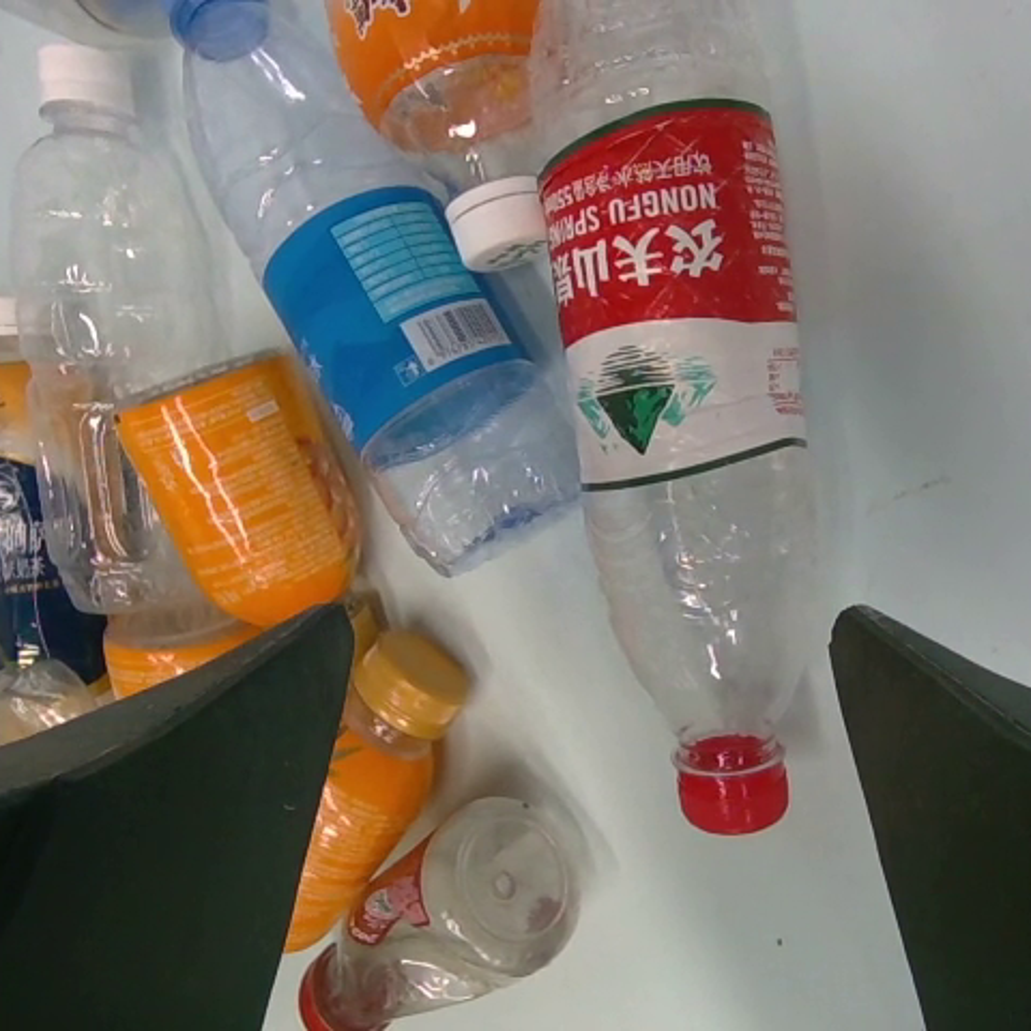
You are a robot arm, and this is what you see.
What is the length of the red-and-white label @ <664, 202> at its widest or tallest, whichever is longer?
About 3 inches
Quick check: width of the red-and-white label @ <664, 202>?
About 2 inches
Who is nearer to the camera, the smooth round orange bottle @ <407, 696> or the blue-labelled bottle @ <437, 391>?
The blue-labelled bottle
